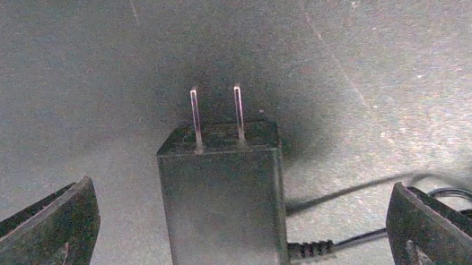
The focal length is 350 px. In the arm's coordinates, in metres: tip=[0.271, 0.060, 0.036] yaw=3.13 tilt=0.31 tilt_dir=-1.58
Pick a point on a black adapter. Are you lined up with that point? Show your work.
Black adapter: at (219, 169)
Spot straight below the gripper: (243, 203)
Offset right in the picture: about -0.007 m
Offset up in the picture: about 0.010 m
Picture right, in the arm's axes = (cos(yaw), sin(yaw)) = (cos(3.13), sin(3.13)) = (-1.000, 0.012)
Picture up, in the arm's axes = (-sin(yaw), cos(yaw)) = (-0.012, -1.000)
Move = offset right * picture right + offset up * picture up = -0.007 * (-1.000, 0.012) + 0.010 * (-0.012, -1.000) = (0.007, -0.010) m
Target = tip + move = (0.271, 0.060) + (0.007, -0.010) = (0.278, 0.050) m
Length of the move = sqrt(0.007^2 + (-0.010)^2) = 0.012 m
Lined up (within 0.02 m)? 0.012 < 0.02, so yes
